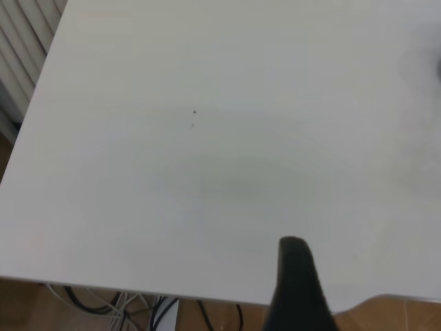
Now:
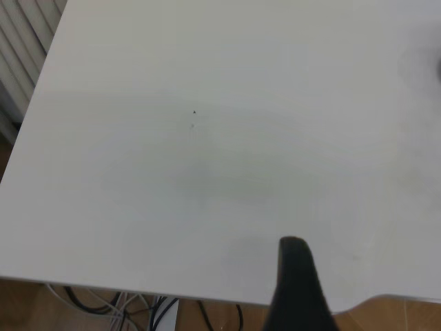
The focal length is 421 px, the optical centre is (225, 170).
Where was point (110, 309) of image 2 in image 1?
[110, 310]
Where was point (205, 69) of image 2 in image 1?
[205, 69]
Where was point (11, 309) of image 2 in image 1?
[11, 309]
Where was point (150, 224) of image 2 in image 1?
[150, 224]
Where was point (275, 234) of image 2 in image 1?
[274, 234]
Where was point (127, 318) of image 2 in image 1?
[127, 318]
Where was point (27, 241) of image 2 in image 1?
[26, 241]
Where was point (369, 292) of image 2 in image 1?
[369, 292]
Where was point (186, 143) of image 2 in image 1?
[186, 143]
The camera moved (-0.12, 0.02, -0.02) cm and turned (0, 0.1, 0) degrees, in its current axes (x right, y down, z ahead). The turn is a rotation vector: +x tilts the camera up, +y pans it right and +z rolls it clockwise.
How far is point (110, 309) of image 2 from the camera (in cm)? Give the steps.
Match in image 1: (110, 310)
Lens distortion: small
Without the rotation = (110, 310) rotated by (0, -0.1, 0) degrees = (109, 310)
Parallax in x = 109 - 110 = -1 px, too small to triangulate
Depth ≈ 120.1 cm
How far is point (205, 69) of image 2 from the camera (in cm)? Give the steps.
Match in image 1: (205, 69)
Lens distortion: small
Without the rotation = (205, 69) rotated by (0, -0.1, 0) degrees = (204, 69)
Parallax in x = 204 - 205 = -1 px, too small to triangulate
Depth ≈ 59.2 cm
